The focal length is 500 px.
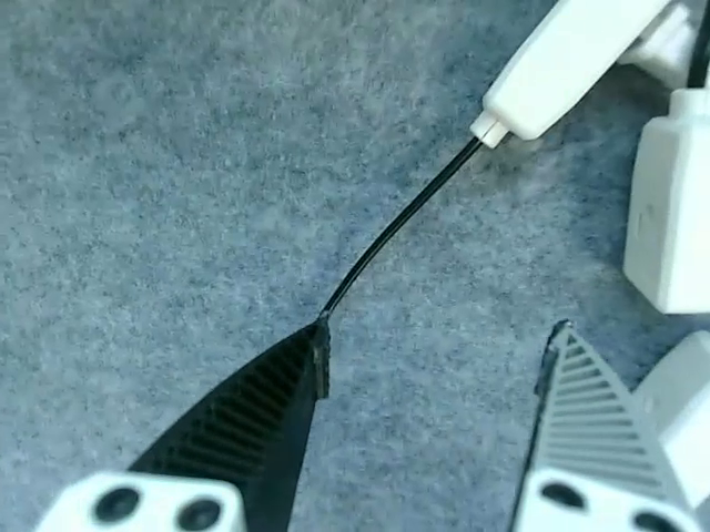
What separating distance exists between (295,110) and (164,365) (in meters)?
0.125

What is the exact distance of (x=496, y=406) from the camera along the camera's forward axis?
7.21 inches

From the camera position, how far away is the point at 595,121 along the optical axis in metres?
0.159

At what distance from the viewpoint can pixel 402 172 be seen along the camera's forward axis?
17.8 cm

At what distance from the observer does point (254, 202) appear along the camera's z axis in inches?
7.74

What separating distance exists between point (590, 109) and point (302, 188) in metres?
0.101

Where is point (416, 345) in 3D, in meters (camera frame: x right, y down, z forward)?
(0.024, 0.029, 0.188)

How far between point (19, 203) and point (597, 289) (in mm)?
244

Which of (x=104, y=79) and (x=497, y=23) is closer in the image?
(x=497, y=23)

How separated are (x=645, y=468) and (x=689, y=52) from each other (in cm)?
10.9

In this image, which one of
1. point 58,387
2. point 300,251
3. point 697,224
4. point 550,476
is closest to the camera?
point 550,476

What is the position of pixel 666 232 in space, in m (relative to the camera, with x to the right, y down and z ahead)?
(0.080, -0.009, 0.129)

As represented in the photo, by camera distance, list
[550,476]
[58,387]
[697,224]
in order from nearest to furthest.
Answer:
[550,476] → [697,224] → [58,387]

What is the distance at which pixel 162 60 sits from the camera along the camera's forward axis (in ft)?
0.648

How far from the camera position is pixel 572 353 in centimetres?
11.2

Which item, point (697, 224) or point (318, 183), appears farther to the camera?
point (318, 183)

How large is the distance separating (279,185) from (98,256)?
93 millimetres

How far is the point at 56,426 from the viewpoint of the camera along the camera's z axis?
0.247 m

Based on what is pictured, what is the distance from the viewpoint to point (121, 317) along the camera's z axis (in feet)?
0.737

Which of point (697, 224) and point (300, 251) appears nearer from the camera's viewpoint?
point (697, 224)

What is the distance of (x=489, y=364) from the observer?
181 millimetres

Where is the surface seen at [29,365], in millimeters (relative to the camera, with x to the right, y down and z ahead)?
(-158, 48, 245)

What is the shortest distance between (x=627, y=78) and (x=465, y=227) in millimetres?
66
